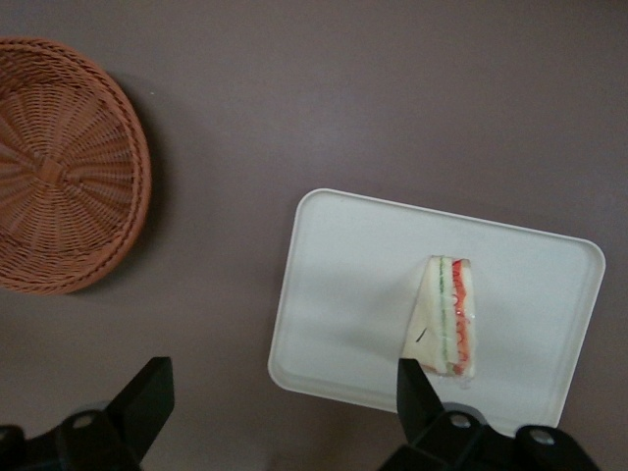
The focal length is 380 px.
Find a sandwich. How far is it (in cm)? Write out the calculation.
Location: (448, 317)
Endpoints: (437, 374), (441, 256)
Size in the image = √((441 − 437)² + (374 − 256)²) = 118 px
Physical size ≈ 14.3 cm
Depth = focal length × physical size ÷ size in the image = 380 × 14.3 ÷ 118 = 46.1 cm
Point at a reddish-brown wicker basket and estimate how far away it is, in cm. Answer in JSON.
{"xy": [59, 162], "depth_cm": 47.7}
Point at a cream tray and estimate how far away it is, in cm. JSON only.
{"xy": [343, 284], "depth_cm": 48.3}
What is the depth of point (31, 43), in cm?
41.8
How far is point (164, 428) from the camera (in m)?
0.52
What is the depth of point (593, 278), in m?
0.46
